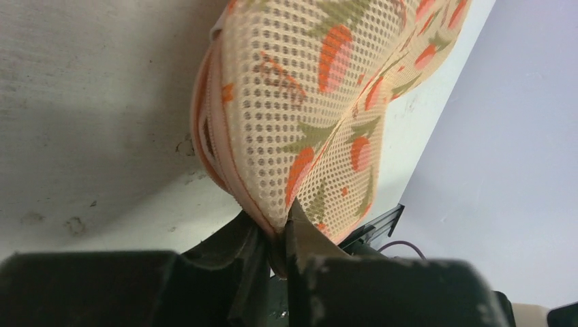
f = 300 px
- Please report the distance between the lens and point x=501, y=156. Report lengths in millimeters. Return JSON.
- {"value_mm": 623}
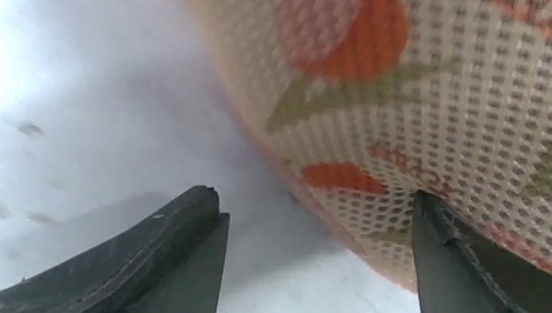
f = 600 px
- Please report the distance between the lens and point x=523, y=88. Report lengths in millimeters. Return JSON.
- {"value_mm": 101}
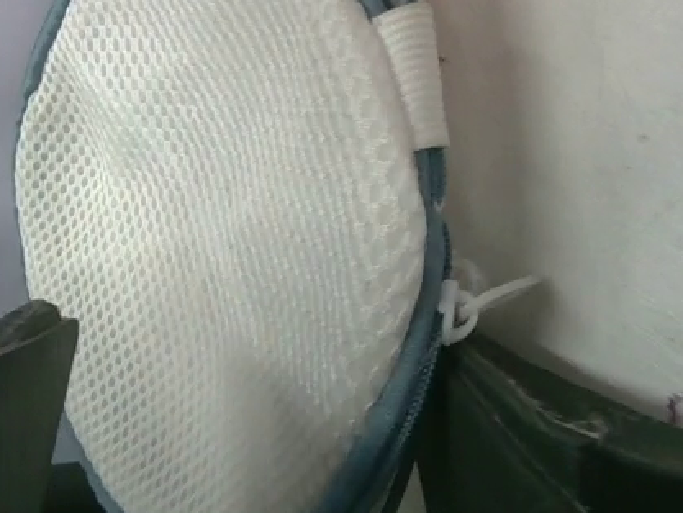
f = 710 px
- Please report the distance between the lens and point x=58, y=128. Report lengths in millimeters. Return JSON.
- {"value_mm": 198}
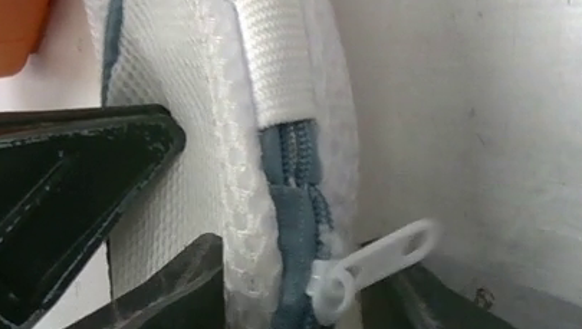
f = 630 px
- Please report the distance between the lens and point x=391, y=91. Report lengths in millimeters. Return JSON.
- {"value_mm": 150}
